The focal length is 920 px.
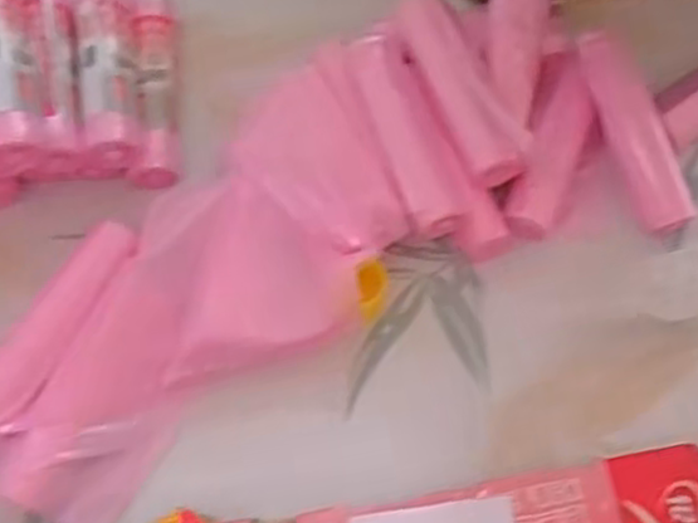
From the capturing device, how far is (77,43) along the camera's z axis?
519mm

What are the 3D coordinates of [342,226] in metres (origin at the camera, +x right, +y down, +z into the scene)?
(-0.003, -0.019, 0.492)

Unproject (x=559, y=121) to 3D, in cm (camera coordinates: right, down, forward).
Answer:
(12.0, -8.0, 51.8)

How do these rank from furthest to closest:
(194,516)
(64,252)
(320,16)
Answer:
(320,16), (64,252), (194,516)

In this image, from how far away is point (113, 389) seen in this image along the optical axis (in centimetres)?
46.5

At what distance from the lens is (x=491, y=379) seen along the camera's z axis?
0.477 m

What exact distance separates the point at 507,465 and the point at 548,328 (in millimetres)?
74

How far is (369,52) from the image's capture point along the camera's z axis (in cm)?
50.8

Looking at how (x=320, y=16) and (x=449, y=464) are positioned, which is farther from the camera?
(x=320, y=16)

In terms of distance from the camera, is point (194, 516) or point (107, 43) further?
point (107, 43)

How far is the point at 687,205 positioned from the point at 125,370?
0.309 m

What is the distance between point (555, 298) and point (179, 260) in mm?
199

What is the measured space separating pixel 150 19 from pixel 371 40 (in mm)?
136

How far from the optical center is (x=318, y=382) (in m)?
0.480

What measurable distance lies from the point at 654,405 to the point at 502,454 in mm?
81

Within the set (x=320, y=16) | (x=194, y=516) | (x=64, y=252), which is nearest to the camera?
(x=194, y=516)

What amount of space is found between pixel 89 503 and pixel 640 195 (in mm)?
324

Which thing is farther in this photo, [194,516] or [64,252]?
[64,252]

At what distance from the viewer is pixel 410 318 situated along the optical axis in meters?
0.493

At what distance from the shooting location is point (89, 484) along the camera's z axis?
0.454 m

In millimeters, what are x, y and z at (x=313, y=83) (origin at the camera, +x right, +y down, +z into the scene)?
(-19, -101, 520)

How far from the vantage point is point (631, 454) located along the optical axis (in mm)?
455

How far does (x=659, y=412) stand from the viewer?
459 millimetres
